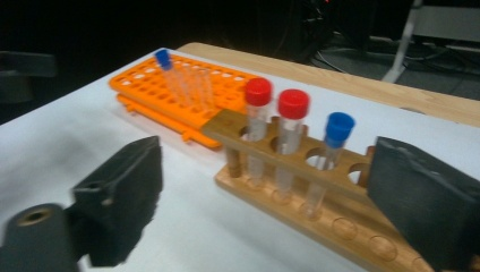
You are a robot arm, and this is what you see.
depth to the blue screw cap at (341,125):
14.7 cm
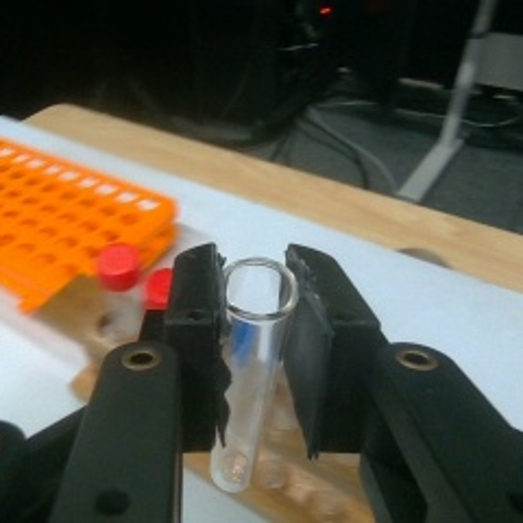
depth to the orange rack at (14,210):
38.4 cm
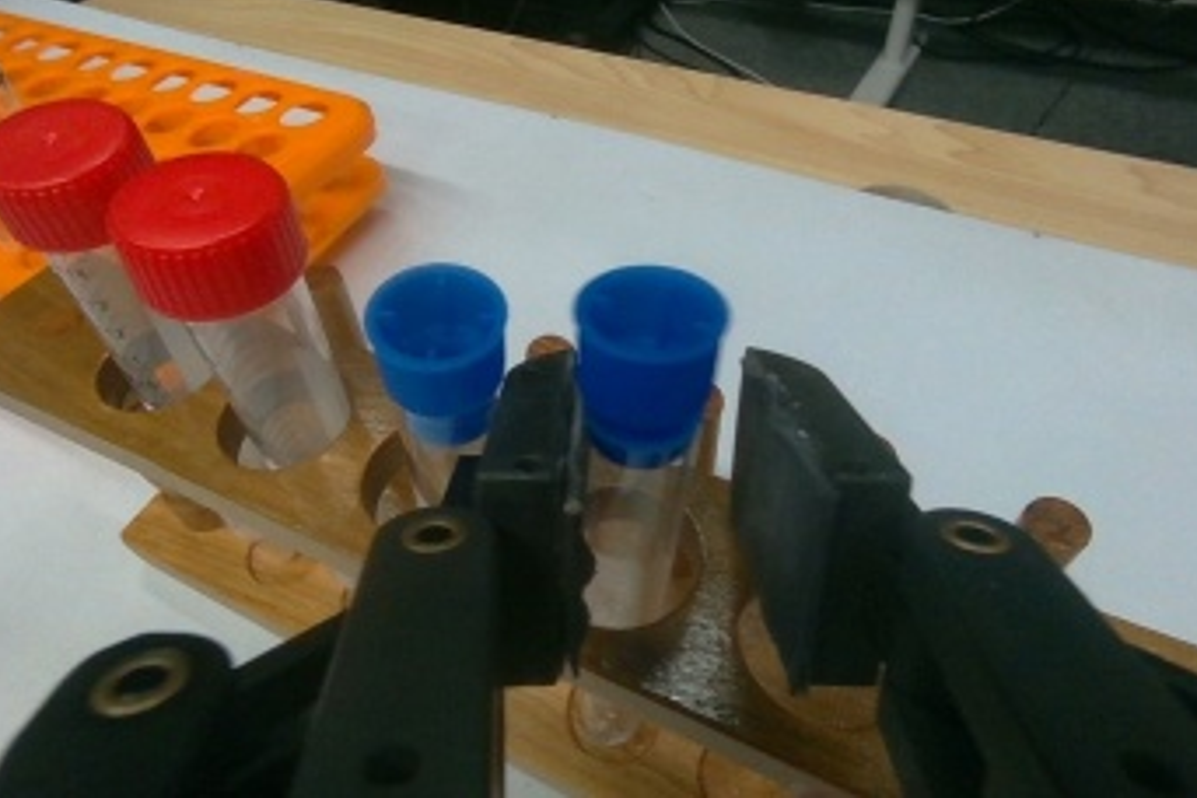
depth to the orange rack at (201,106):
27.3 cm
